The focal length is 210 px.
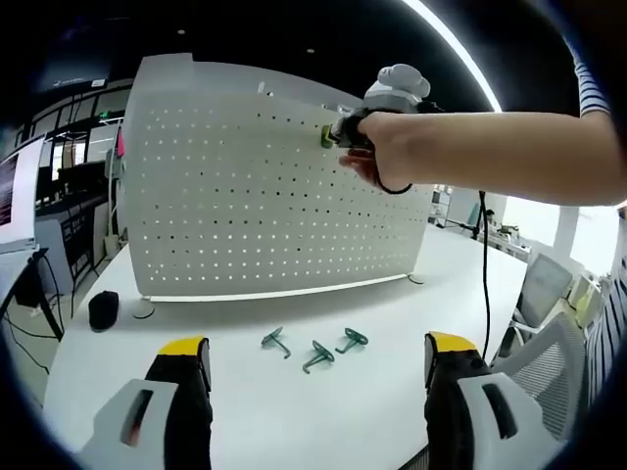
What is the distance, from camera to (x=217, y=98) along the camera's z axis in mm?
240

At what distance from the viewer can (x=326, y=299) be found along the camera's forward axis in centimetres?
42.4

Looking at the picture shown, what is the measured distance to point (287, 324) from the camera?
0.33m

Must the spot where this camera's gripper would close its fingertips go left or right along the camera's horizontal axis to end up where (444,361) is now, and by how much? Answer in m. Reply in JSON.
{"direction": "right", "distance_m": 0.061}

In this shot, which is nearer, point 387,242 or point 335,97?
point 387,242

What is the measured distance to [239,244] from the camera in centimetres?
34.1

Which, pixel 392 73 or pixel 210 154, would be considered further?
pixel 210 154

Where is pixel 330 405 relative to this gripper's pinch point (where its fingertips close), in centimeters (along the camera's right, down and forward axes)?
(2.1, 14.6, 6.5)

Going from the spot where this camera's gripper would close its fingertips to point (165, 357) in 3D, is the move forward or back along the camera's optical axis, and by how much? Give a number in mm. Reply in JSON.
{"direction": "back", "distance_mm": 56}

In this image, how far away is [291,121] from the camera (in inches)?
12.05

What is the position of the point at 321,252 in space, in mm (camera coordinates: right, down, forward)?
(13, 22, 420)

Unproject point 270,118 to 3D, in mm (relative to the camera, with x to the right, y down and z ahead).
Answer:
(-72, -199, 290)

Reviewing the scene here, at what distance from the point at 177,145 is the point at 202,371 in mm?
311

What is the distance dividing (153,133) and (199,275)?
0.842 ft

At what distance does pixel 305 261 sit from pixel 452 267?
66.5 cm

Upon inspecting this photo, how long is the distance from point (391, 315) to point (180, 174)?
1.525ft

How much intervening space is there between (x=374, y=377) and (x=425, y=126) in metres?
0.30

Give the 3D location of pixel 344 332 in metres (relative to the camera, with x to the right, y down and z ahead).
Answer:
(0.050, 0.156, 0.329)

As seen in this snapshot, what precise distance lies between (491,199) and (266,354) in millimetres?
5488

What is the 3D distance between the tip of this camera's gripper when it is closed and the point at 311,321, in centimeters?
24.2

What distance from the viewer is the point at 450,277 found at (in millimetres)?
613

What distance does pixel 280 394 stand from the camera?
0.20 metres

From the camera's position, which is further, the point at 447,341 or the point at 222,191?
the point at 222,191

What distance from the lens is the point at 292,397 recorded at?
0.647ft

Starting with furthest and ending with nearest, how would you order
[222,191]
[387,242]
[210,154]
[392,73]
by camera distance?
[387,242] > [222,191] > [210,154] > [392,73]

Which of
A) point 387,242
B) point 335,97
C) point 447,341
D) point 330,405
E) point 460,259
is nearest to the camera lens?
point 447,341

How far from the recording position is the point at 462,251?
40.33 inches
